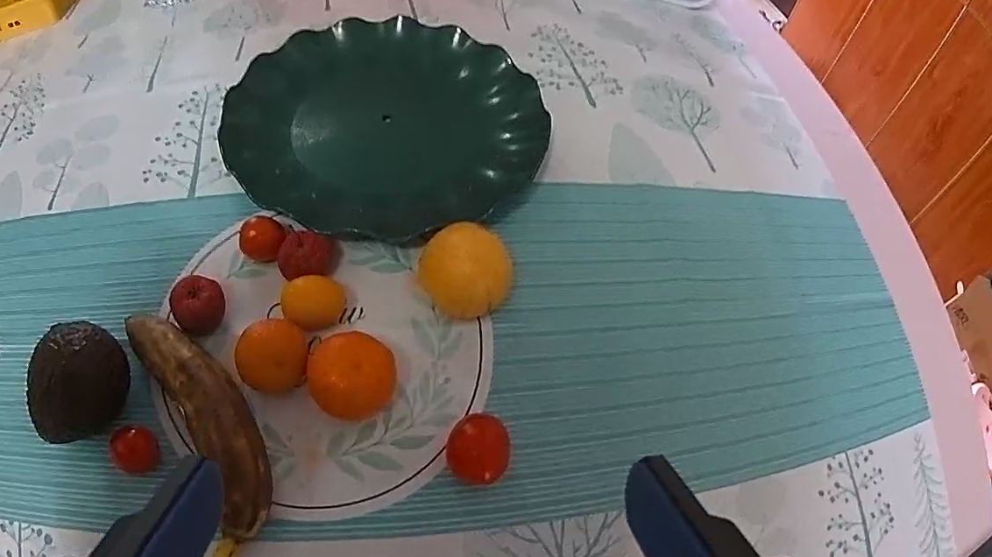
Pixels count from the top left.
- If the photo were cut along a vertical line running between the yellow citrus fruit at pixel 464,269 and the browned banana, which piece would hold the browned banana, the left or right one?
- left
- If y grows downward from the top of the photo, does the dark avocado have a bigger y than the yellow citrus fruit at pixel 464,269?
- yes
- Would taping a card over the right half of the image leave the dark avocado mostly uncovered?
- yes
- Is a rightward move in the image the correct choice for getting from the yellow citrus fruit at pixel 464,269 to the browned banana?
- no
